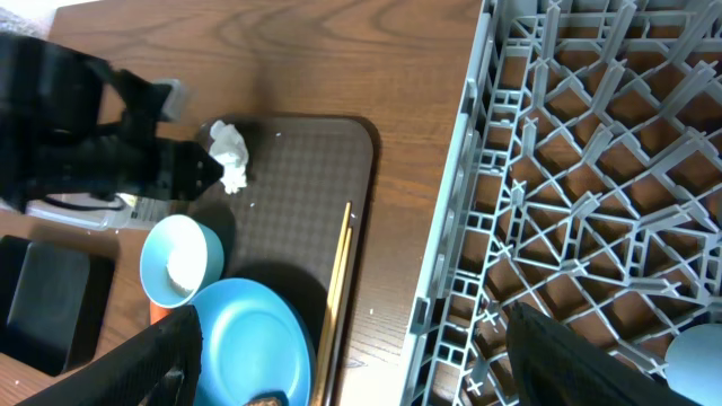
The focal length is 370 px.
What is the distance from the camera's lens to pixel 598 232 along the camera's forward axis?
1.088 ft

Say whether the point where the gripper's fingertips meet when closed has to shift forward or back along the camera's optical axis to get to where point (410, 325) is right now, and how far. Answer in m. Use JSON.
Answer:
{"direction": "forward", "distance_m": 0.199}

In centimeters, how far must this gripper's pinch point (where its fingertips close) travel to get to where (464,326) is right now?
29.7

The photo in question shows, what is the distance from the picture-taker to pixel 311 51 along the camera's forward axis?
51.6 cm

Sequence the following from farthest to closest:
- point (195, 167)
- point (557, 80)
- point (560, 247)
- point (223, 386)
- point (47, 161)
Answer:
1. point (223, 386)
2. point (195, 167)
3. point (557, 80)
4. point (560, 247)
5. point (47, 161)

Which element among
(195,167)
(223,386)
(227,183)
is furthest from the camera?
(227,183)

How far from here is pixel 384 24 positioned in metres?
0.478

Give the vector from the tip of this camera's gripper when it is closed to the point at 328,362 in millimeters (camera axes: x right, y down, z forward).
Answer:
(-32, 147, 316)

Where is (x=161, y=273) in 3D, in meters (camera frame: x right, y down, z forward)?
(-0.272, 0.101, 0.507)

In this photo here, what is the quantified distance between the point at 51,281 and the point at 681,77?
3.039 feet

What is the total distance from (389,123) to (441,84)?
7.6 centimetres

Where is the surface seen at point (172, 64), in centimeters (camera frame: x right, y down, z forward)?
(-32.1, -23.6, 63.0)

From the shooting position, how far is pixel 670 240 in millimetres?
310

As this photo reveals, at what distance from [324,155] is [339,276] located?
15.5 centimetres

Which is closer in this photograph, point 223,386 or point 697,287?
point 697,287

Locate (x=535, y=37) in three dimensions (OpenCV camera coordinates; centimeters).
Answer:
(18.6, -17.1, 38.1)

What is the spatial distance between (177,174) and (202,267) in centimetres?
16.9

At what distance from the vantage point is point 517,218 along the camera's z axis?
35.6 centimetres

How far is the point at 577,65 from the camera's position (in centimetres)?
36.7

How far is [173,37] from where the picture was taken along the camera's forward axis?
64.3cm

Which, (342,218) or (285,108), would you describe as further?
(285,108)

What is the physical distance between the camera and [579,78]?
36.3 centimetres

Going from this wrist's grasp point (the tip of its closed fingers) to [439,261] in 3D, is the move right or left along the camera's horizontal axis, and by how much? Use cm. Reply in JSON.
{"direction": "right", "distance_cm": 7.2}

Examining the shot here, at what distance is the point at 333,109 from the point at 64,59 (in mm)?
281

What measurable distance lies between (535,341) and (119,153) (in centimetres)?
38.0

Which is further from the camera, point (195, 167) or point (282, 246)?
point (282, 246)

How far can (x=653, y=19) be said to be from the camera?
0.341 m
